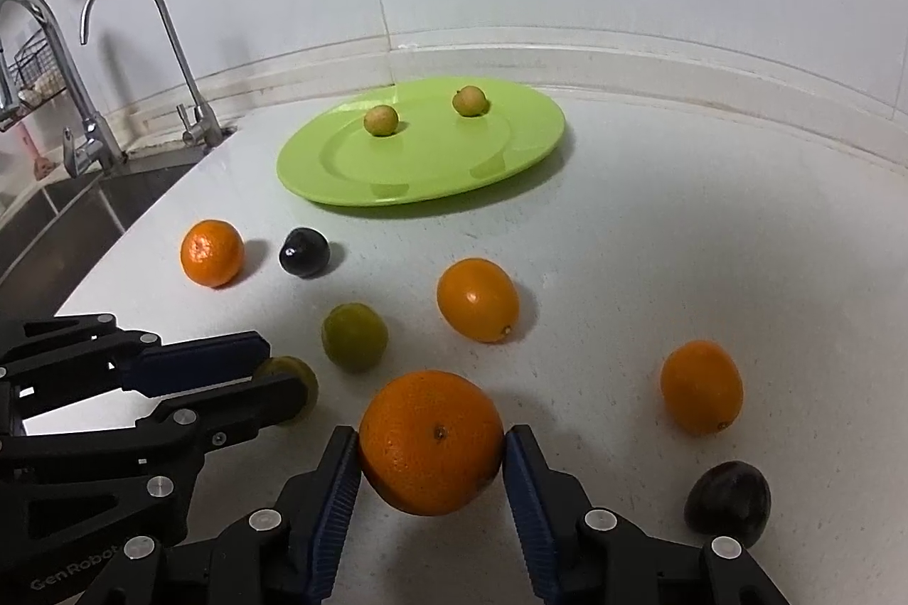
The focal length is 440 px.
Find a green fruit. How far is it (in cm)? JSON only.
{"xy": [355, 338], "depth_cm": 17.5}
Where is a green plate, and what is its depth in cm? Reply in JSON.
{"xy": [439, 152], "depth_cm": 30.2}
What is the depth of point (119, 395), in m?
0.198
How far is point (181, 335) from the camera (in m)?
0.222
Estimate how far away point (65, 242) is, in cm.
39.5
